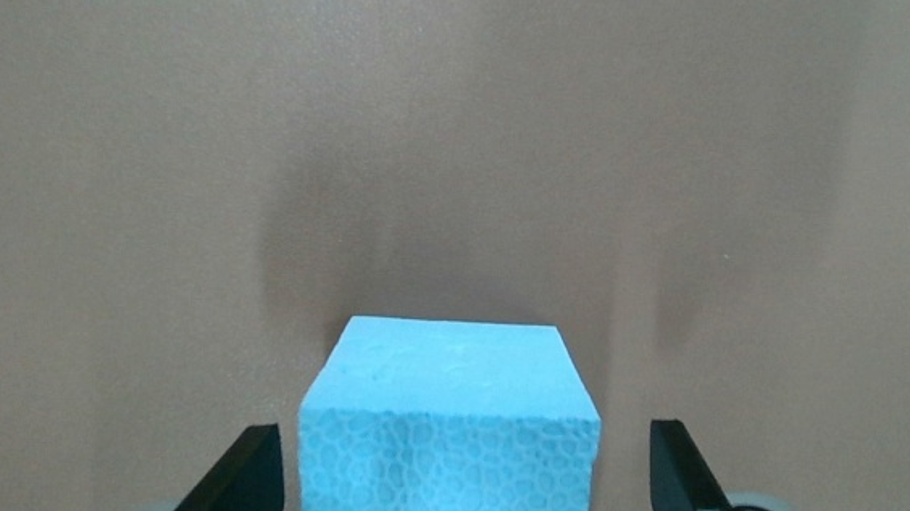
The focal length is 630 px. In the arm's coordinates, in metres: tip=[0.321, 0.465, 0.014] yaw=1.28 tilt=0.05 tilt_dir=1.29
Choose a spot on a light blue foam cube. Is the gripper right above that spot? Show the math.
Light blue foam cube: at (447, 450)
Spot straight below the gripper: (466, 432)
Error right in the picture ≈ -0.003 m
Error up in the picture ≈ 0.017 m, after correcting for the viewing angle (in raw pixels, the point is below the landing spot)
Picture right, in the arm's axes = (cos(yaw), sin(yaw)) = (cos(1.28), sin(1.28)) = (0.287, 0.958)
Picture up, in the arm's axes = (-sin(yaw), cos(yaw)) = (-0.958, 0.287)
Move = error right · picture right + error up · picture up = -0.003 · (0.287, 0.958) + 0.017 · (-0.958, 0.287) = (-0.017, 0.002) m
Target = tip + move = (0.321, 0.465) + (-0.017, 0.002) = (0.304, 0.467) m
Length of the move = √((-0.017)² + 0.002²) = 0.017 m
Lined up (within 0.02 m)? 0.017 < 0.02, so yes
